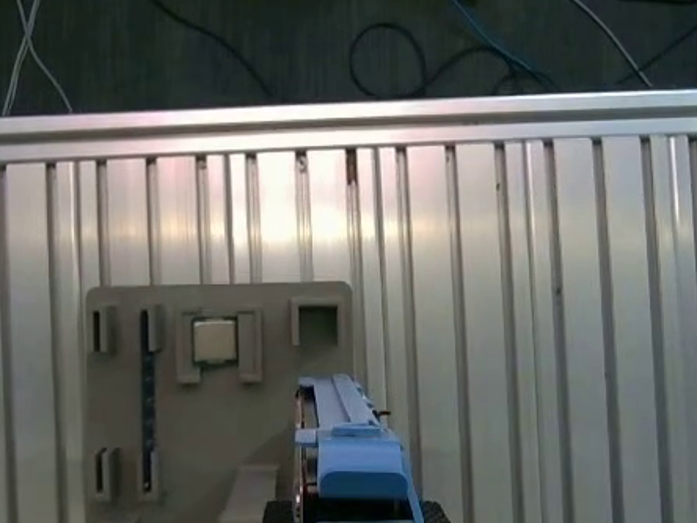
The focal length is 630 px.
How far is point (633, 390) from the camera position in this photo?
20.03 inches

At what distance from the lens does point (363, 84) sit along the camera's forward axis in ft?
4.478

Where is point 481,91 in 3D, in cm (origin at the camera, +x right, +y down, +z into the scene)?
(28.6, -36.6, 138.9)

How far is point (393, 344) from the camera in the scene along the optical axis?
1.630 ft

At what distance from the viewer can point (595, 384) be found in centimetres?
50.7

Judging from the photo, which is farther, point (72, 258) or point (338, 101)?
point (338, 101)

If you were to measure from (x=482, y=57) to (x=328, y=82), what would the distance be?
1.118 ft

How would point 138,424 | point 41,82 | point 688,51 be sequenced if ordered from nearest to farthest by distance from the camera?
1. point 138,424
2. point 41,82
3. point 688,51

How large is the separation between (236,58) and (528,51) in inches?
25.05

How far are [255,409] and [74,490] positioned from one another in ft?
0.517

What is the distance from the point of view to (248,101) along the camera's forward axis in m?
1.341

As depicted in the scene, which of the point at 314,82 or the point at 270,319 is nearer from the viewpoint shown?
the point at 270,319

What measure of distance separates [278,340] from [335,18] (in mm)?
1067

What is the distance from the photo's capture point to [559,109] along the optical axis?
1.701ft

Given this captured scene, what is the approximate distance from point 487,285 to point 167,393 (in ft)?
0.874

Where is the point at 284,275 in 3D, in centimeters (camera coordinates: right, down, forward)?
(-5.1, 1.2, 49.4)

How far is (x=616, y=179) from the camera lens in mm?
520

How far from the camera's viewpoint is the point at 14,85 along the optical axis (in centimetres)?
131.0

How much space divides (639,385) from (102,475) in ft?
1.397

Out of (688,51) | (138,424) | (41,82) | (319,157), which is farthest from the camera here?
(688,51)

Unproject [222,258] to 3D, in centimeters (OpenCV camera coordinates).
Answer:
(-10.1, -0.2, 49.1)

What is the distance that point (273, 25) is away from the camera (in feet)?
4.453

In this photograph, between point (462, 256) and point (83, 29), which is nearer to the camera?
point (462, 256)
